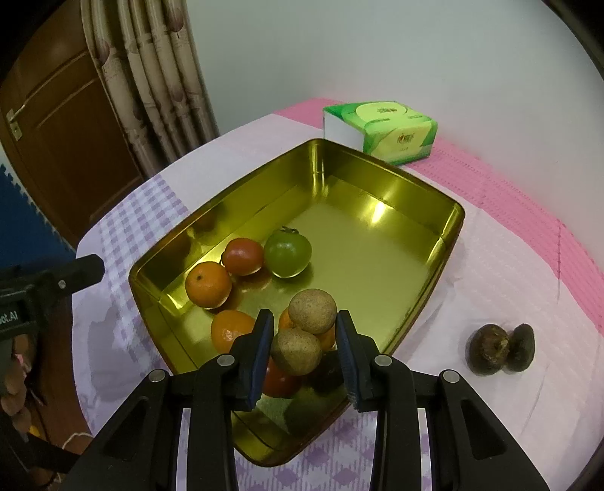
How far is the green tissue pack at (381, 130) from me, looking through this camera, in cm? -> 22.3 cm.
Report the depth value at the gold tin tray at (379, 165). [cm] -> 20.4 cm.
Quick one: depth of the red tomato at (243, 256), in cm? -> 17.7 cm.
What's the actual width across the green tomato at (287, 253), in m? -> 0.037 m.
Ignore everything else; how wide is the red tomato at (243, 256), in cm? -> 3.5 cm.
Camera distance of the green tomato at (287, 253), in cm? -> 17.2 cm.
